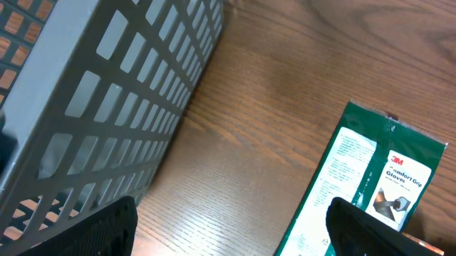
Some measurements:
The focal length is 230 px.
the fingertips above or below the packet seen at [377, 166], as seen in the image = below
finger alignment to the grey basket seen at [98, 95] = 0.07 metres to the left, 0.03 metres up
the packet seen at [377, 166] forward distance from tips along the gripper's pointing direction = 0.18 metres
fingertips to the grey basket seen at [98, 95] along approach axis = 0.06 metres
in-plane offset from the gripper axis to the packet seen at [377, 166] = 0.20 metres to the right, 0.11 metres down
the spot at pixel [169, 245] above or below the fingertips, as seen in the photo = below
